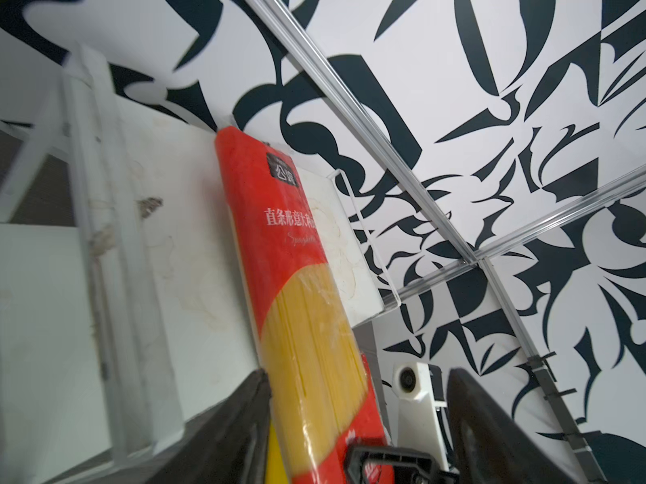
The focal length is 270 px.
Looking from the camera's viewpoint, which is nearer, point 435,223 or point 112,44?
point 112,44

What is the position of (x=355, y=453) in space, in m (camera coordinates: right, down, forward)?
(0.023, 0.130, 0.181)

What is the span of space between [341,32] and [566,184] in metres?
0.70

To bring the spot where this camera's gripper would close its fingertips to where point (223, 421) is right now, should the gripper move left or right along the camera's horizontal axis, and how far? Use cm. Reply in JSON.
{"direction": "left", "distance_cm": 3.6}

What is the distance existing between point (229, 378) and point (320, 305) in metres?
0.07

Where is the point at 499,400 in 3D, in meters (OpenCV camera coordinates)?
(0.477, 0.400, 0.691)

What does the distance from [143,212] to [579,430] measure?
34.50 inches

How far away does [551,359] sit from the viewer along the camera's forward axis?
2.109 feet

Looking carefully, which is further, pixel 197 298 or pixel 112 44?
pixel 112 44

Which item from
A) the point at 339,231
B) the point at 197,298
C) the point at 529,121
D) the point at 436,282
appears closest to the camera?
the point at 197,298

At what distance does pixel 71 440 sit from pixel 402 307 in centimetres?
90.9

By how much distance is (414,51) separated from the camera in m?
0.41

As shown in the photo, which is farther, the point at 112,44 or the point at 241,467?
the point at 112,44

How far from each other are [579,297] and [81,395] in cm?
96.3

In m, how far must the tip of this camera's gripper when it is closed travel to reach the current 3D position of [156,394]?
0.09

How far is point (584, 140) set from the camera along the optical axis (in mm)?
550

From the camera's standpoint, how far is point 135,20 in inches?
15.09

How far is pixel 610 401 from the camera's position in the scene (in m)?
0.55

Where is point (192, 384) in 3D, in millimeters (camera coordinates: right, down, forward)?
(-68, 71, 158)

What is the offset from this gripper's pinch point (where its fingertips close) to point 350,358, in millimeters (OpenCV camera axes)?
(11, 37, 118)

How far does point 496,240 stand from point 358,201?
50.5cm

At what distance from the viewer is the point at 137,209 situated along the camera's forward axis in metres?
0.15

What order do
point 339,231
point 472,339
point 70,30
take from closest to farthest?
point 339,231 → point 70,30 → point 472,339

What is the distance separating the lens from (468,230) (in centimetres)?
77.3

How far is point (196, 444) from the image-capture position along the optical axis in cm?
6.7

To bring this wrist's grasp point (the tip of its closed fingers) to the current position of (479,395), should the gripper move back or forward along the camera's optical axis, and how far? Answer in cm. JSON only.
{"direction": "back", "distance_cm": 2.1}

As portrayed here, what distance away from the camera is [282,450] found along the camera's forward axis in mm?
169
